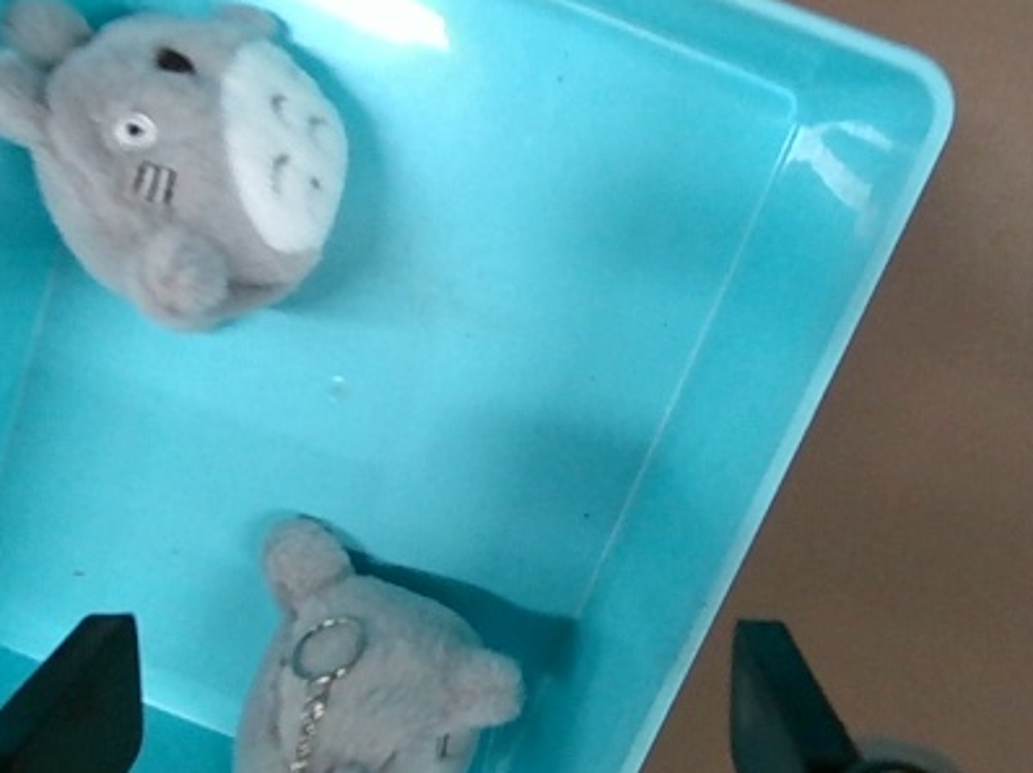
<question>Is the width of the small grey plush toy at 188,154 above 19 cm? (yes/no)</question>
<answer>No</answer>
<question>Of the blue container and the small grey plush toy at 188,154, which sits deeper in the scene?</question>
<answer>blue container</answer>
